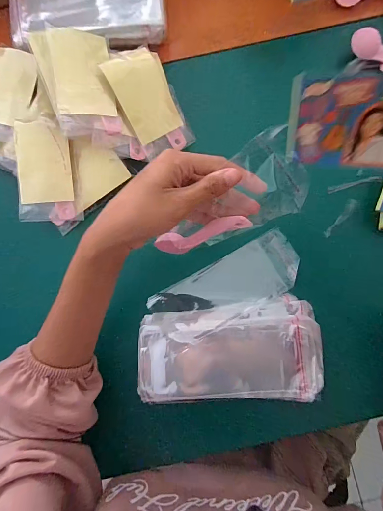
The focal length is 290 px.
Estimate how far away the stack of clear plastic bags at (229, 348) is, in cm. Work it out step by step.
Edge pixels: (138, 349), (322, 347)
Real size across the view ≈ 20.3 cm
Size in pixels = sqrt((322 - 138)^2 + (349 - 347)^2) = 184 px
Depth = focal length * real size / size in pixels = 290 * 20.3 / 184 = 32.0 cm
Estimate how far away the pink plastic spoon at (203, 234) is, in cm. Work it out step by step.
Edge pixels: (156, 248), (250, 221)
Real size across the view ≈ 9.5 cm
Size in pixels = sqrt((250 - 156)^2 + (248 - 221)^2) = 98 px
Depth = focal length * real size / size in pixels = 290 * 9.5 / 98 = 28.1 cm
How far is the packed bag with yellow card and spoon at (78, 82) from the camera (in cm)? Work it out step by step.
Edge pixels: (65, 28), (92, 135)
Real size across the view ≈ 11.9 cm
Size in pixels = sqrt((92 - 65)^2 + (135 - 28)^2) = 110 px
Depth = focal length * real size / size in pixels = 290 * 11.9 / 110 = 31.4 cm
